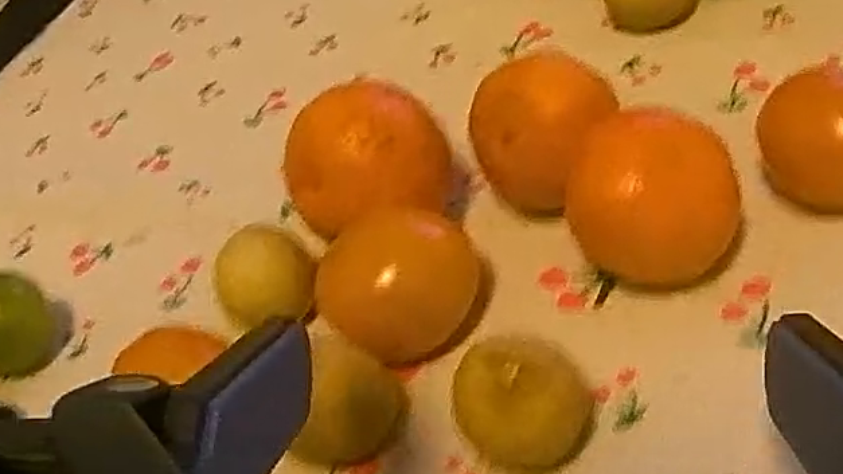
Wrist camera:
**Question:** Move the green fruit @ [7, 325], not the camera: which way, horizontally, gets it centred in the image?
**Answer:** right

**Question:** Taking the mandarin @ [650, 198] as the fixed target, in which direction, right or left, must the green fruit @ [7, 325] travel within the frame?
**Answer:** right

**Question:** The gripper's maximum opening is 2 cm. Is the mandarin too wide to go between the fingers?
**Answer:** yes

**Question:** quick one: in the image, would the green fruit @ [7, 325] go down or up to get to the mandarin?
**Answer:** up

